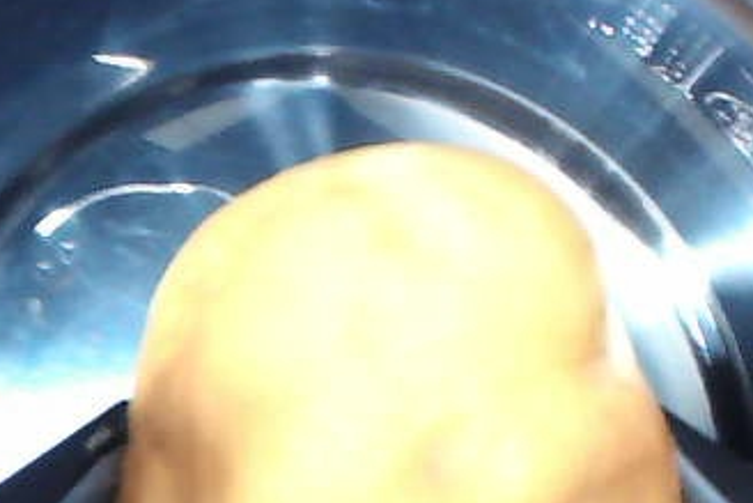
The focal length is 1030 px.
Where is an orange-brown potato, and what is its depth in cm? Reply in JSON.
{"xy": [379, 368], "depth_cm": 9.0}
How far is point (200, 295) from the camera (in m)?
0.100
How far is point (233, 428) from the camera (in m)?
0.090
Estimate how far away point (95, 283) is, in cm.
16.3
